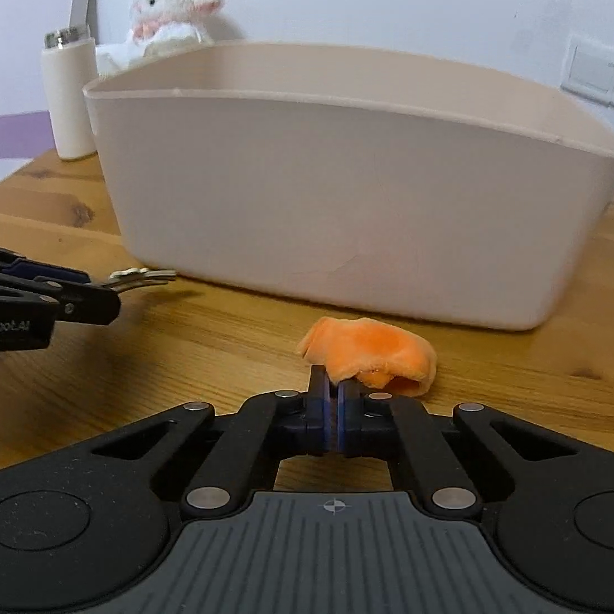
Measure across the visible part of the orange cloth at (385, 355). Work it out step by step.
True span ≈ 5.0 cm
Endpoints: (300, 342), (436, 364)
Span in pixels = sqrt((436 - 300)^2 + (364 - 342)^2) = 138 px
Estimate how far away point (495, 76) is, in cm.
29.4
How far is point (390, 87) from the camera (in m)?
0.319
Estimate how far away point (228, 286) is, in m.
0.242
